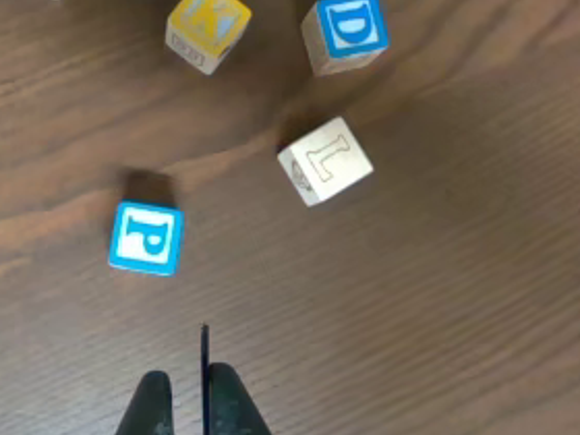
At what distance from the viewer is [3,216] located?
0.316 meters

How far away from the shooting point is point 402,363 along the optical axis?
0.358 metres

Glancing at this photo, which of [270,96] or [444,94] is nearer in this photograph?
[270,96]

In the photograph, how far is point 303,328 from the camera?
0.347 meters

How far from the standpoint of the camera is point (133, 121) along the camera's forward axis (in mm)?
337

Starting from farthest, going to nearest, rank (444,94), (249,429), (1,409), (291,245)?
(444,94), (291,245), (1,409), (249,429)

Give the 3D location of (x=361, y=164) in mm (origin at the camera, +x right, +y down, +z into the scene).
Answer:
(33, -25, 329)

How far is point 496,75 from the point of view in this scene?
1.269 ft

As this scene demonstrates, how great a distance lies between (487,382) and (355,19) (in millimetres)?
195

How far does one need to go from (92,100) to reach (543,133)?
0.243 metres

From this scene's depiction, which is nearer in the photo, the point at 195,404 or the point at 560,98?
the point at 195,404

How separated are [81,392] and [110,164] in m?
0.113

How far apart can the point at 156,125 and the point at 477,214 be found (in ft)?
0.575

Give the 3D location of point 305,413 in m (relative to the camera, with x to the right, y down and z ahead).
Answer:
(0.006, 0.096, 0.343)

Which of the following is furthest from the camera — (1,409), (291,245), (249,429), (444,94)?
(444,94)

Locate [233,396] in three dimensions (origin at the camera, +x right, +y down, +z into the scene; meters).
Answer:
(-0.007, 0.022, 0.083)

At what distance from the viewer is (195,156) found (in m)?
0.343

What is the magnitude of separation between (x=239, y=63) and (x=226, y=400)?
291mm

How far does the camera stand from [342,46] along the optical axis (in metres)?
0.334

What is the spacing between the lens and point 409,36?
37.8cm

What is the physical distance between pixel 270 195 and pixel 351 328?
0.078 m

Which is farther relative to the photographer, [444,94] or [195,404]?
[444,94]

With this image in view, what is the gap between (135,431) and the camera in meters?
0.074
